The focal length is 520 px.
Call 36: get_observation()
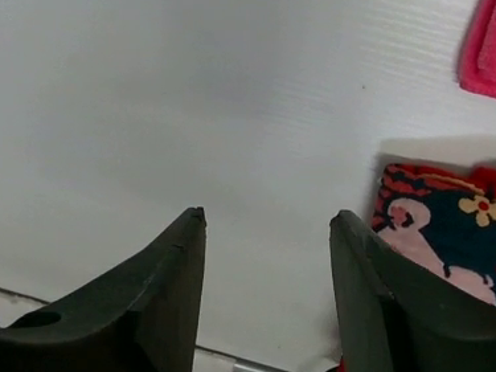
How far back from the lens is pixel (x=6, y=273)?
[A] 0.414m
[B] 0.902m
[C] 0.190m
A
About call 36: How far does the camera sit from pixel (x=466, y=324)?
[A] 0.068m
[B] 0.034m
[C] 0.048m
A
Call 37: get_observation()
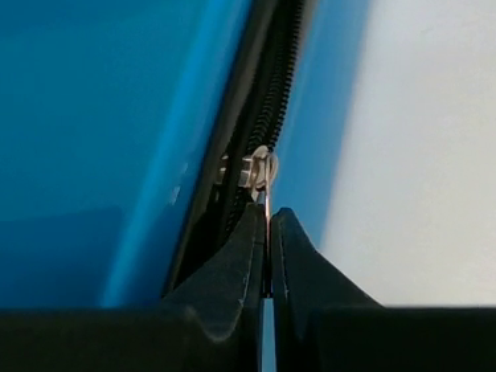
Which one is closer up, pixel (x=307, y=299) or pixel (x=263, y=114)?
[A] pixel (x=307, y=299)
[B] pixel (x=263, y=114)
A
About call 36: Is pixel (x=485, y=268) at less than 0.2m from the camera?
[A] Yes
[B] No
B
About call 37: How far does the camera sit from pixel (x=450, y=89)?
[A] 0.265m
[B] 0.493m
A
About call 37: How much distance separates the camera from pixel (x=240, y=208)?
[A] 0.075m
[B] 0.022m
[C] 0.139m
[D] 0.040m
C
